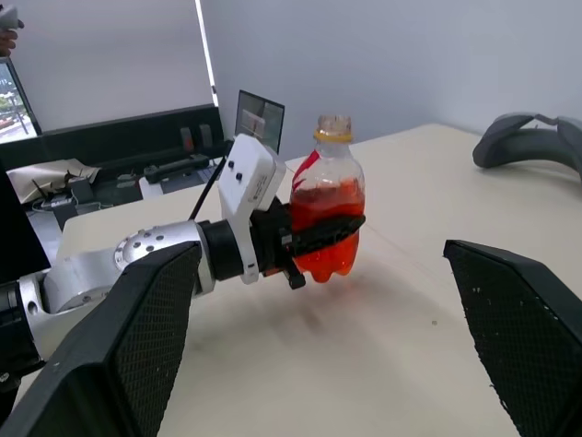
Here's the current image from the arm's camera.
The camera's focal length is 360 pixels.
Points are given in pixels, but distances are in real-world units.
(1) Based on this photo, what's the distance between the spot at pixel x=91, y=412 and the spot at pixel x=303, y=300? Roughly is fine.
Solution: 30 centimetres.
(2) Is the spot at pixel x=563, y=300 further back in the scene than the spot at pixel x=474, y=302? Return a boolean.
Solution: False
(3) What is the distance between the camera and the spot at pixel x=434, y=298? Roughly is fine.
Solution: 34 centimetres.
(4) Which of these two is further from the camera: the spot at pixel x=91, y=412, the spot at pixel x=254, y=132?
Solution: The spot at pixel x=254, y=132.
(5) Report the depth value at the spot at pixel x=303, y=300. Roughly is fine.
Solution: 35 centimetres.
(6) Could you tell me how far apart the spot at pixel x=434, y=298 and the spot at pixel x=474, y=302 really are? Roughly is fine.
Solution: 27 centimetres.
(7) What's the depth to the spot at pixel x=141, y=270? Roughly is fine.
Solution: 8 centimetres.
